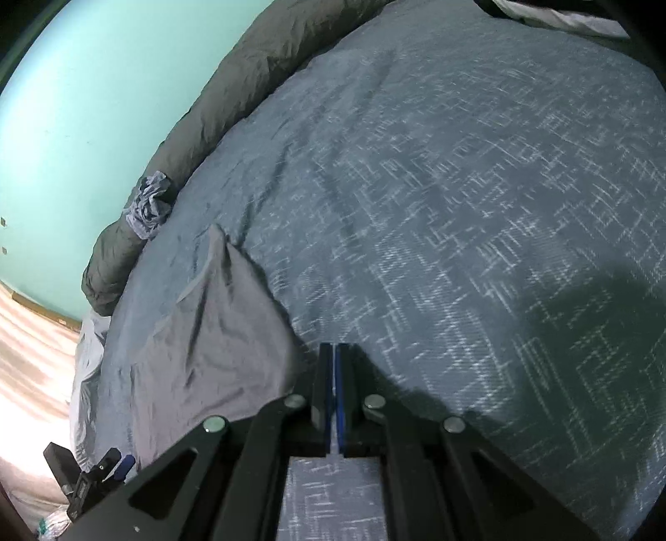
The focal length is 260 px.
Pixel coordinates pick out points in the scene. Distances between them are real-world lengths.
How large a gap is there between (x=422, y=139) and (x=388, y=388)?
17.9 cm

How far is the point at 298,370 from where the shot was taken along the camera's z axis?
15.7 cm

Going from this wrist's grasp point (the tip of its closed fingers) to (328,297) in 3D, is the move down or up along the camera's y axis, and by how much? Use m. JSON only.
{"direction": "up", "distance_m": 0.029}

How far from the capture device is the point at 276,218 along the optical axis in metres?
0.25

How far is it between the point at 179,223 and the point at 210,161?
9.22 inches

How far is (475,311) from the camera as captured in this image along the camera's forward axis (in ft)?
0.35

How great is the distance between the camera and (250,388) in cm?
17.5

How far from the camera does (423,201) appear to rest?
0.495ft

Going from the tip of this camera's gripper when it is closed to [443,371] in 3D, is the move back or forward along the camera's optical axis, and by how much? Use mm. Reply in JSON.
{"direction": "back", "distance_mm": 24}

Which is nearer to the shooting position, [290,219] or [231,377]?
[231,377]

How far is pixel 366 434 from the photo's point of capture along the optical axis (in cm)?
6.8

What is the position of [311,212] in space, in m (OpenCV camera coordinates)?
(-0.017, -0.063, 0.217)

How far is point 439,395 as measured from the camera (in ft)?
0.33

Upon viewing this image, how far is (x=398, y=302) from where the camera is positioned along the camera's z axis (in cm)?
13.6

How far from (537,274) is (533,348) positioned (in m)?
0.03

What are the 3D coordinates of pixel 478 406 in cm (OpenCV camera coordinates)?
(6.3, 5.2, 8.8)

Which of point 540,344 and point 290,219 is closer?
point 540,344

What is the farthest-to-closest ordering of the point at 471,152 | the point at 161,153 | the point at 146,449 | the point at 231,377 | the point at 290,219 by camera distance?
1. the point at 161,153
2. the point at 146,449
3. the point at 290,219
4. the point at 231,377
5. the point at 471,152

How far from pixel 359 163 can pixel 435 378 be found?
0.18 meters

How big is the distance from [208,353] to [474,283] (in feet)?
0.76

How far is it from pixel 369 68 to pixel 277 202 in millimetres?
278

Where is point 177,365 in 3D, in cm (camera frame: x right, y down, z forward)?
(-18.7, 9.7, 26.2)

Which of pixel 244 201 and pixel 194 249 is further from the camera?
pixel 194 249

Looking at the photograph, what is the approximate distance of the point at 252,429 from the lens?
6.4 centimetres

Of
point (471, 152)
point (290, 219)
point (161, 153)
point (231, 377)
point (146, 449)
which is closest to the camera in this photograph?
point (471, 152)

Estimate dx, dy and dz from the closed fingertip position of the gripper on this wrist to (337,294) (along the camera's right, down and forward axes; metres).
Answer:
(0.003, -0.031, 0.036)

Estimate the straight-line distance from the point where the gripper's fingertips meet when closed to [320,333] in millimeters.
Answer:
34
